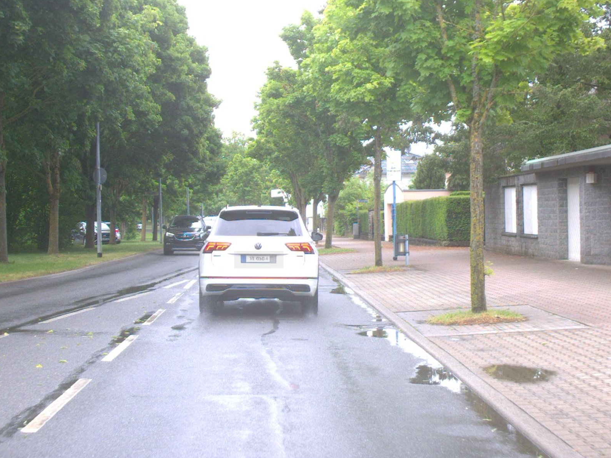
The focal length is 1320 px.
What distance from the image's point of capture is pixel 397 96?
3436cm

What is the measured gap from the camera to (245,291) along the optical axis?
1886cm

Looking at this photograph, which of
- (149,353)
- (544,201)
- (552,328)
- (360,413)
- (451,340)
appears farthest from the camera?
(544,201)

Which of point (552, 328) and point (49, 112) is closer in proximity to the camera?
point (552, 328)

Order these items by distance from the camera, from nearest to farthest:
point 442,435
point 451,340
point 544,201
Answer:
point 442,435 → point 451,340 → point 544,201

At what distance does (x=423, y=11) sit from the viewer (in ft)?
58.6

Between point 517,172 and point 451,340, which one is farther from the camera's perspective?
point 517,172

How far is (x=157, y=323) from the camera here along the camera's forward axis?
1803cm

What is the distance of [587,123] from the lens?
42.2 m

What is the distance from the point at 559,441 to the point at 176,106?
5136 cm

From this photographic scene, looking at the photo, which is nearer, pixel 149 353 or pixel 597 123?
pixel 149 353

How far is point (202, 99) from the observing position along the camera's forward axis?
57841 millimetres

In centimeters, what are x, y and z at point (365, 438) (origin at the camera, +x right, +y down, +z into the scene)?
(41, 142, 905)

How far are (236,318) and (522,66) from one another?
5351 millimetres

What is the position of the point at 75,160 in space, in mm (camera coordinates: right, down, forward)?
(-9356, -2751, 53632)

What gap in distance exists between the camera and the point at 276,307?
1892cm

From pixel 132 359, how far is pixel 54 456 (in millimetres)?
5341

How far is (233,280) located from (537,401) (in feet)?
28.7

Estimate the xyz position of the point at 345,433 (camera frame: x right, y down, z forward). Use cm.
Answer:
(28, 140, 914)

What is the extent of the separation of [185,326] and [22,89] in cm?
2114

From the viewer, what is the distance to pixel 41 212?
59.5 m

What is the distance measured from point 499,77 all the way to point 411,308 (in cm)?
439

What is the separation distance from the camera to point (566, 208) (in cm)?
3369
